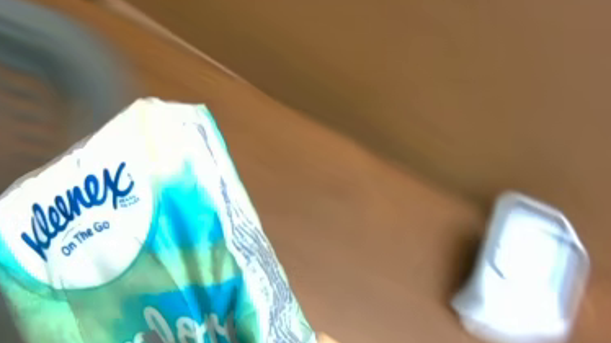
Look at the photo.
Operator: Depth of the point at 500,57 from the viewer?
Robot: Around 53.6 cm
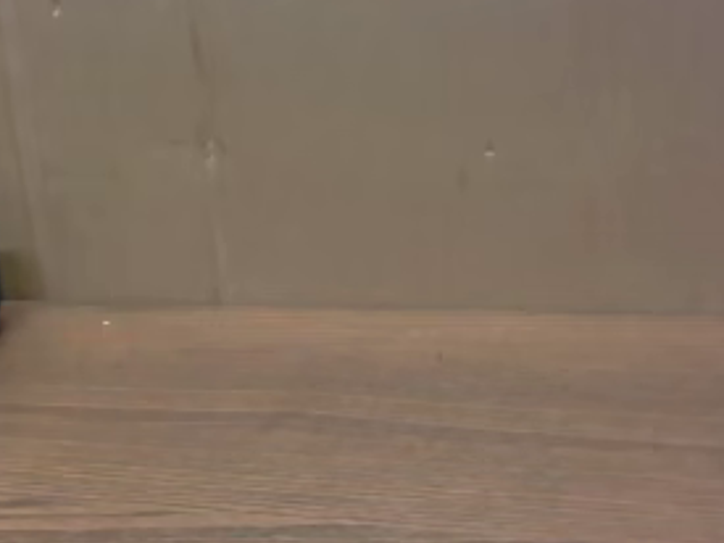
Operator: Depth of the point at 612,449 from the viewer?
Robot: Around 46.6 cm
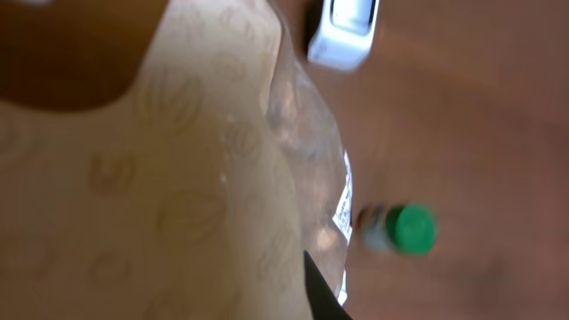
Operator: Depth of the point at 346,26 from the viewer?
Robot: Around 39.7 cm
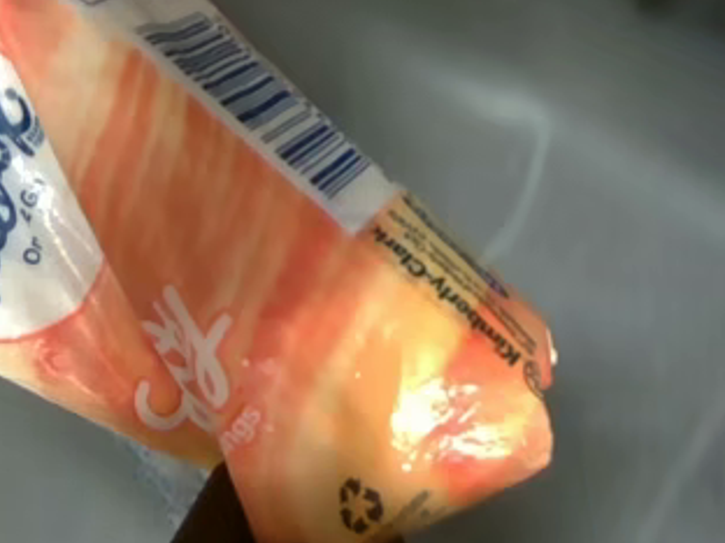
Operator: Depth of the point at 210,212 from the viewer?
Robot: Around 7.2 cm
